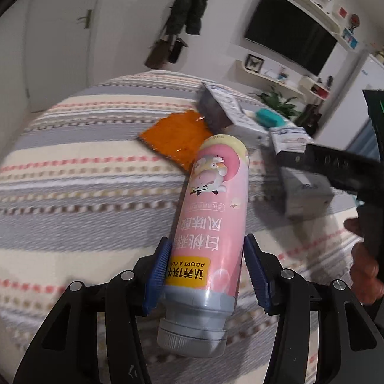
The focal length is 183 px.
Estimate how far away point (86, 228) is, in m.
0.12
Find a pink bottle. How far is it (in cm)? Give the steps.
Pixel: (211, 236)
Edge pixels: (172, 241), (242, 250)
Span in the image = sqrt((242 - 172)**2 + (250 - 241)**2) = 71 px
Real span ~ 4.2 cm
Distance from the camera = focal length * real span / span in the image = 183 * 4.2 / 71 = 10.8 cm
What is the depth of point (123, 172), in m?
0.16
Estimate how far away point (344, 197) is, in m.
0.29
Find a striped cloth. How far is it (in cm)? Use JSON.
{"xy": [75, 188], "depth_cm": 13.5}
